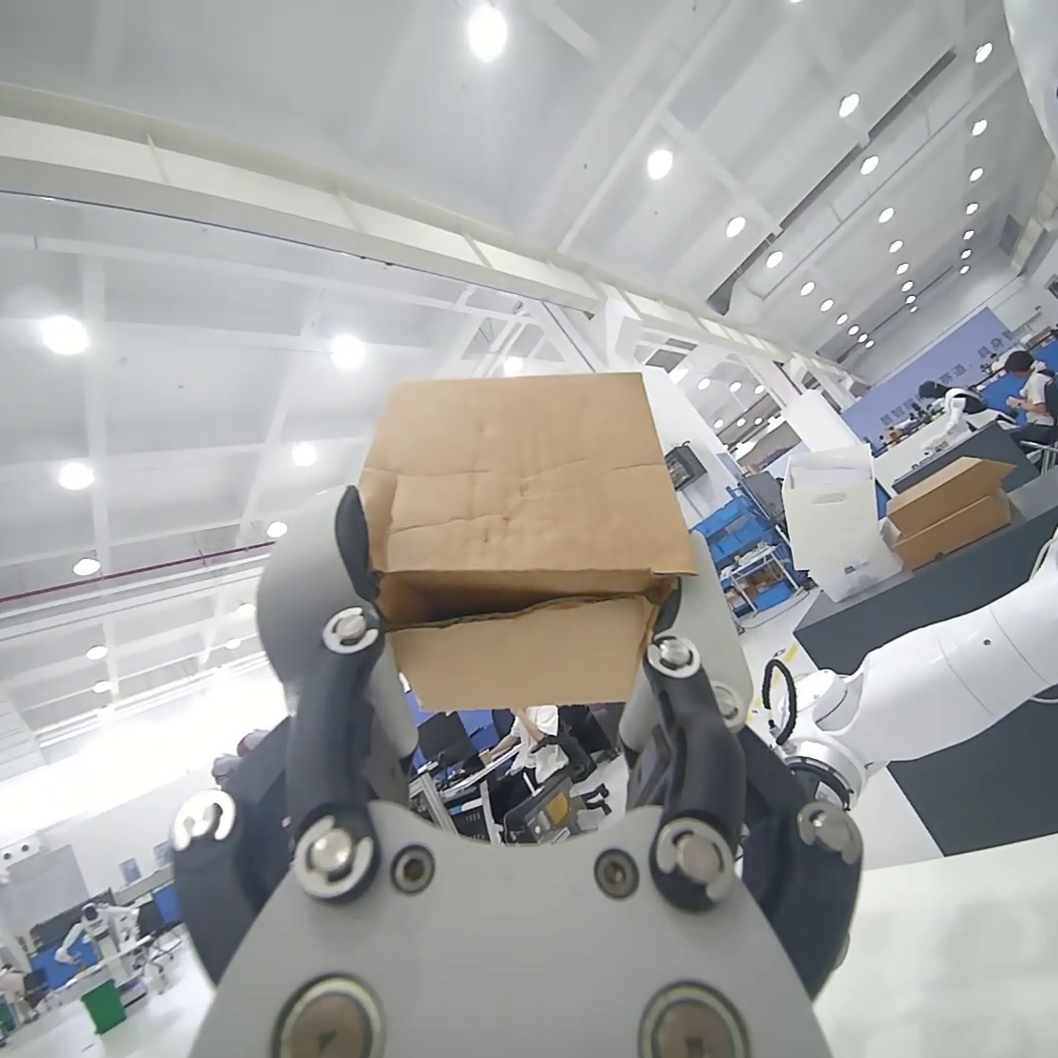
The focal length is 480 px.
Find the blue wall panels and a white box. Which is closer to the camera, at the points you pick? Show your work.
Blue wall panels: at (987, 346), depth ≈ 588.3 cm
White box: at (837, 534), depth ≈ 115.8 cm
Depths: 115.8 < 588.3
Closer: white box
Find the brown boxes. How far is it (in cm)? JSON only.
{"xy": [952, 507], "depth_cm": 98.6}
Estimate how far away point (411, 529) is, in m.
0.112
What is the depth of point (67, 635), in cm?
627.1
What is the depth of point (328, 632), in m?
0.087
